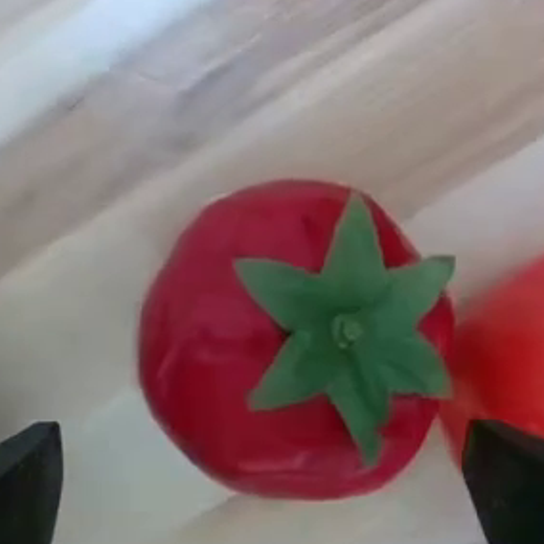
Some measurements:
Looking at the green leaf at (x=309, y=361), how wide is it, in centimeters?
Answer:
1.0 cm
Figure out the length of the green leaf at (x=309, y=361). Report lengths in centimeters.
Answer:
1.7 cm
